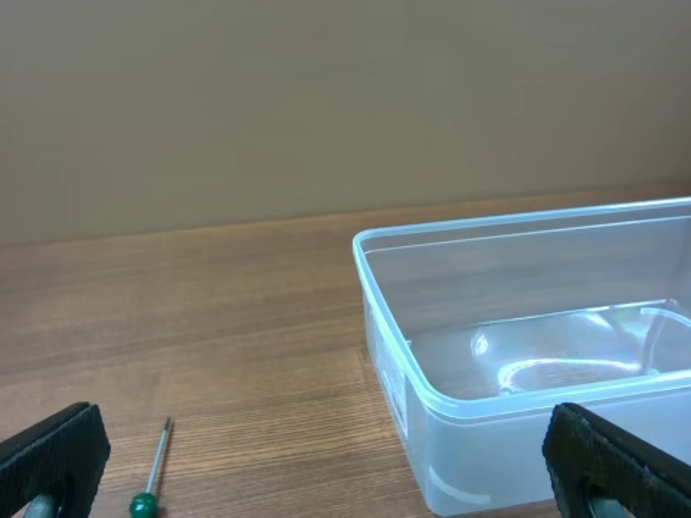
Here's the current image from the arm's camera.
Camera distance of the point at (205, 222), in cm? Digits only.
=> 60.4
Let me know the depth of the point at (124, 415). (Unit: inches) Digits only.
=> 12.8
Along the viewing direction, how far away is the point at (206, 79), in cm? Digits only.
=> 52.8
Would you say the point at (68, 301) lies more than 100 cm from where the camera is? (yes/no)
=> No
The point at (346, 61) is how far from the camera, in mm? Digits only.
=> 550
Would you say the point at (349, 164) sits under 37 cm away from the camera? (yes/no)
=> No
